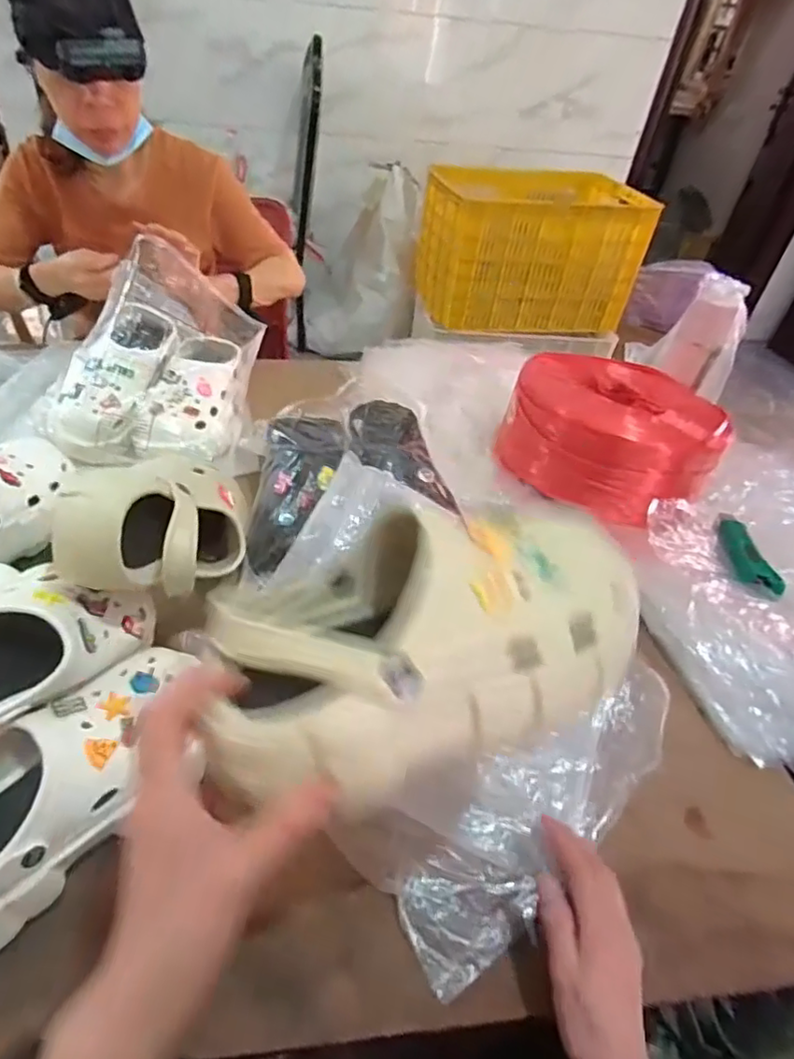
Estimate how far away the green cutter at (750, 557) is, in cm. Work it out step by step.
Edges: (720, 518), (776, 598)
Actual size parallel to the image plane ≈ 12.1 cm
Size in the image = √((776 − 720)² + (598 − 518)²) = 98 px
Focal length ≈ 590 px
Distance from the camera = focal length × actual size / size in the image = 590 × 12.1 / 98 = 72.8 cm
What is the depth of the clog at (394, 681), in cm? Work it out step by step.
Edges: (206, 750), (625, 557)
Actual size parallel to the image plane ≈ 24.7 cm
Size in the image = √((625 − 206)² + (750 − 557)²) = 461 px
Distance from the camera = focal length × actual size / size in the image = 590 × 24.7 / 461 = 31.6 cm
